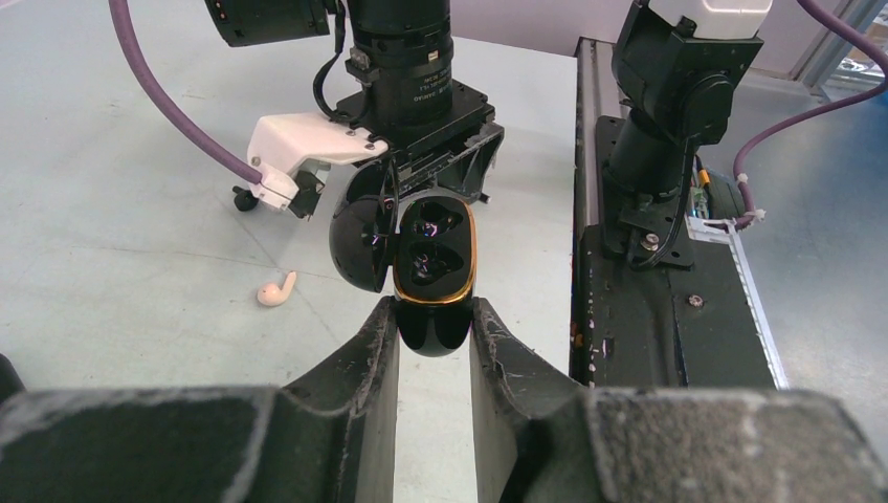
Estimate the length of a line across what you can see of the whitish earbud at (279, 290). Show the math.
Real span ≈ 2.4 cm
Edge pixels: (260, 301), (294, 283)
Span in the image = sqrt((294 - 260)^2 + (301 - 283)^2) = 38 px
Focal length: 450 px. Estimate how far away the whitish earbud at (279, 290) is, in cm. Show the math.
Depth = focal length * real span / span in the image = 450 * 2.4 / 38 = 28.4 cm
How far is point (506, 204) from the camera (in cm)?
38.6
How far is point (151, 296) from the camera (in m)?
0.296
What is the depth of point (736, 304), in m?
0.326
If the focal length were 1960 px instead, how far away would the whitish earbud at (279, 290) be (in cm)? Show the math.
Depth = focal length * real span / span in the image = 1960 * 2.4 / 38 = 123.8 cm
